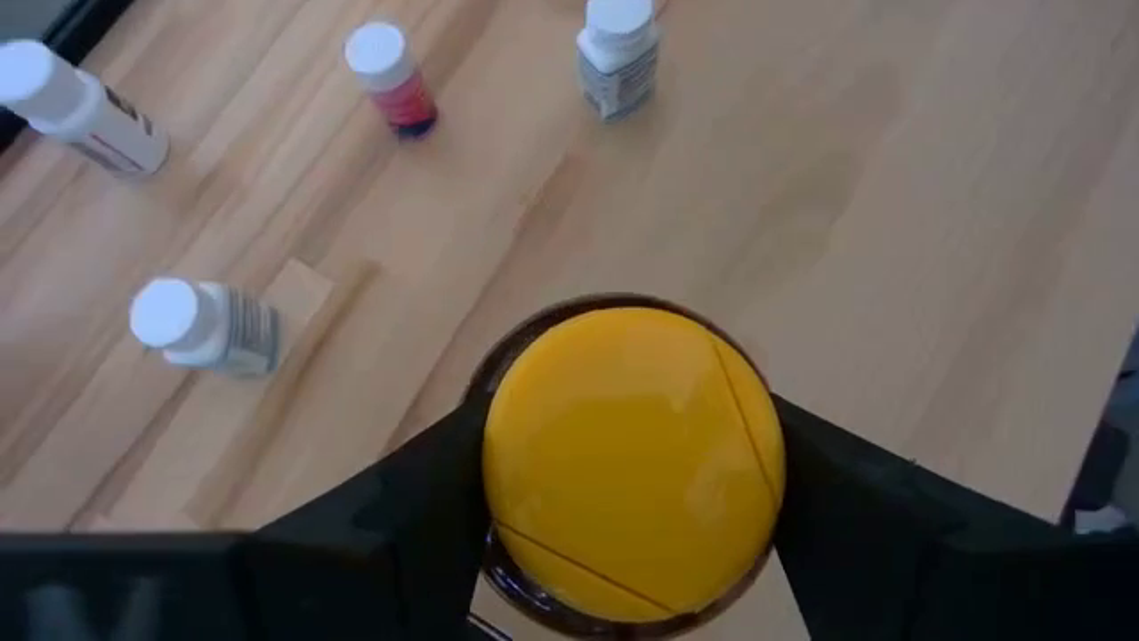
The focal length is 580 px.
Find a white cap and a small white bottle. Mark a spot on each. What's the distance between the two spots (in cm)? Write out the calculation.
White cap: pixel (378, 54), depth ≈ 35.3 cm
Small white bottle: pixel (618, 38), depth ≈ 34.7 cm
Difference across the image ≈ 14.8 cm
Depth difference = 35.3 − 34.7 = 0.6 cm
Straight-line distance = √(difference across the image² + depth difference²) = √(14.8² + 0.6²) = 14.8 cm
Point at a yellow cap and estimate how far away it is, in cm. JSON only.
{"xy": [634, 444], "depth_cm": 9.0}
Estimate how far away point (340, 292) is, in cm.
40.0
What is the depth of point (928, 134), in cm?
24.4
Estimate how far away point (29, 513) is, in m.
0.38
